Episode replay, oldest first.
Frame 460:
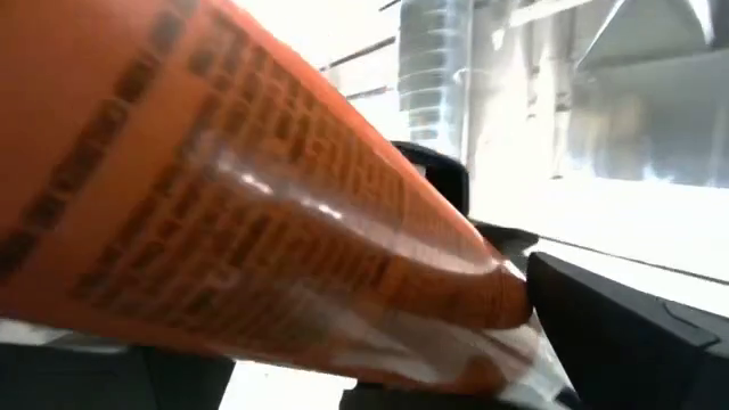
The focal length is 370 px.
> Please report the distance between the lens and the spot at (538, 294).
99 mm.
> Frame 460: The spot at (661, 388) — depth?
64 mm.
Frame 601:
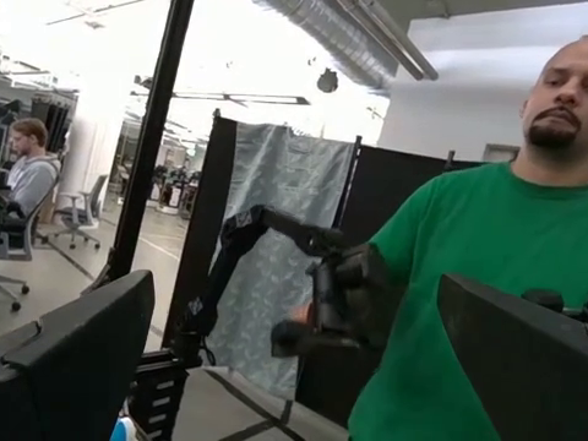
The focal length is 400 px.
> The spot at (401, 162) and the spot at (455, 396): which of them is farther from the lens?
The spot at (401, 162).
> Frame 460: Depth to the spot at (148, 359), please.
60 mm.
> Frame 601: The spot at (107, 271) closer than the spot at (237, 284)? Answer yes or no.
Yes.
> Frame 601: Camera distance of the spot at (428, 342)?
664 mm.
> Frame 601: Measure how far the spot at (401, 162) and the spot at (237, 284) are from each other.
1347 mm.
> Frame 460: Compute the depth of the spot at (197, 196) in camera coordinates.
49 mm.
